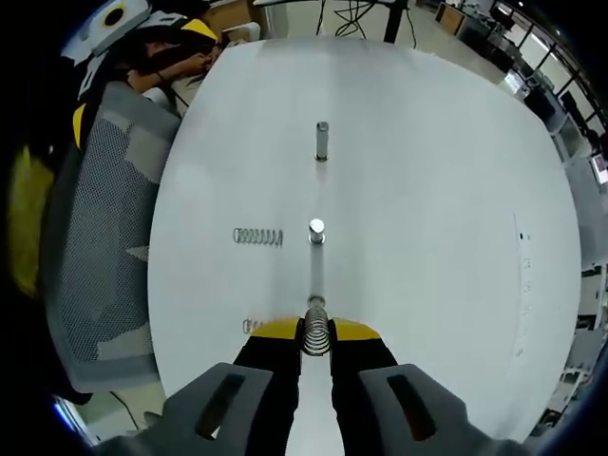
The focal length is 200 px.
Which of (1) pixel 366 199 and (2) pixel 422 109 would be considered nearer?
(1) pixel 366 199

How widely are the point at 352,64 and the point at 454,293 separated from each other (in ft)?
1.331

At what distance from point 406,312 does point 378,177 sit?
156 mm

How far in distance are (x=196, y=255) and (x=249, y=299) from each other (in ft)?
0.274

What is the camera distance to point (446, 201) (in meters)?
0.214

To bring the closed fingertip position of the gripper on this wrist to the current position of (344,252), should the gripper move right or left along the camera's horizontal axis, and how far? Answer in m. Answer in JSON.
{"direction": "right", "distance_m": 0.029}

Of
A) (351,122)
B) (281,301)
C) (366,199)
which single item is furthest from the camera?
(351,122)

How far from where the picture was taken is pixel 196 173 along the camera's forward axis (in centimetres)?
23.0

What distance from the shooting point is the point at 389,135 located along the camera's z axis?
0.234 m

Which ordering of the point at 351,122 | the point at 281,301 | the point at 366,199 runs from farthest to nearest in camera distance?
the point at 351,122, the point at 366,199, the point at 281,301

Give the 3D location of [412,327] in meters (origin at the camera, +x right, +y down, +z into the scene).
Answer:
(0.111, 0.106, 0.185)

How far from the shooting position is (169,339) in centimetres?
18.5

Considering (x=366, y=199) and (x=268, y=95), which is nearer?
(x=366, y=199)

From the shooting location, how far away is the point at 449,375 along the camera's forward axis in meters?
0.166

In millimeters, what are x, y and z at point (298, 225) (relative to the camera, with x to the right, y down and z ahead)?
(-14, -6, 212)

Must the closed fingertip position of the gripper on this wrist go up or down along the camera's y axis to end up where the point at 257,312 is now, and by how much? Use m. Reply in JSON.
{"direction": "down", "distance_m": 0.022}

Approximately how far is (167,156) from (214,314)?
25.7 centimetres

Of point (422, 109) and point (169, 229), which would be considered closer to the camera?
point (169, 229)

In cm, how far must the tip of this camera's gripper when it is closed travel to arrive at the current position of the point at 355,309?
8.0

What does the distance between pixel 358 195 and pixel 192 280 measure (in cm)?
21.6

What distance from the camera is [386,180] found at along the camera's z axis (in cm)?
22.0

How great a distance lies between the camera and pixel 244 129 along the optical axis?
24.1 cm

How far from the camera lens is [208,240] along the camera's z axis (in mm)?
211

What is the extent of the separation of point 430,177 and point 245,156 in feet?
0.782

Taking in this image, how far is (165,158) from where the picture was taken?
247 mm

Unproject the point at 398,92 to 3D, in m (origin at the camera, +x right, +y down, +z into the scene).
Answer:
(0.144, -0.232, 0.255)

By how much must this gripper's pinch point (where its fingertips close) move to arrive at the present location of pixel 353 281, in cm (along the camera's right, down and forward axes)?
(3.8, -1.1, 7.3)
